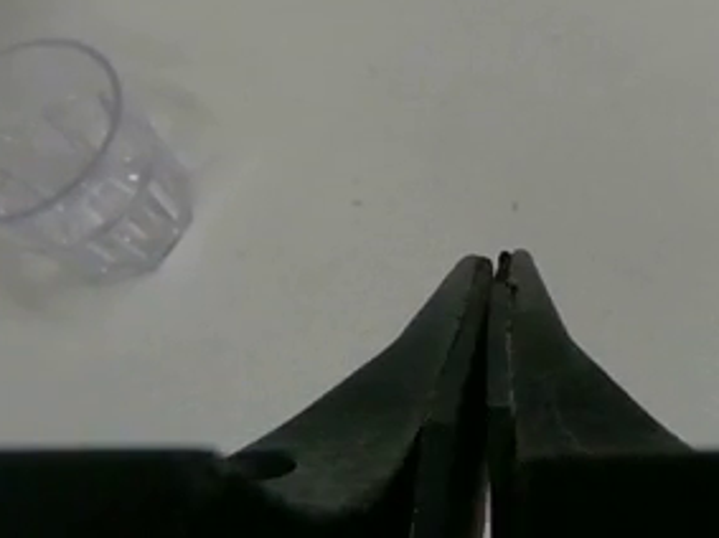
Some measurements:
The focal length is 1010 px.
Along the viewing direction, how far away is pixel <415, 115>? Measure in metres. Just the number.
Answer:
0.471
the camera and pixel <354, 123> more than 0.2 m apart? True or false?
Answer:
True
So how far is pixel <415, 115> from pixel <354, 123>? Measure in metres. Just the number.
Answer:
0.030
Depth reading at pixel <588, 123>? Measure in metres. Just the number.
Answer:
0.444
